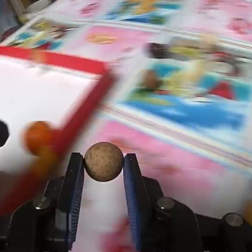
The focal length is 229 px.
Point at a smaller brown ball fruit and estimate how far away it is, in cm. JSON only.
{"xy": [104, 160], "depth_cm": 11.4}
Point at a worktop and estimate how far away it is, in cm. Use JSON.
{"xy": [235, 146], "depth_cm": 16.7}
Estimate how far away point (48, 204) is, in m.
0.078
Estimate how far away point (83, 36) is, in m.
0.361
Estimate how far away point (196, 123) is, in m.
0.195
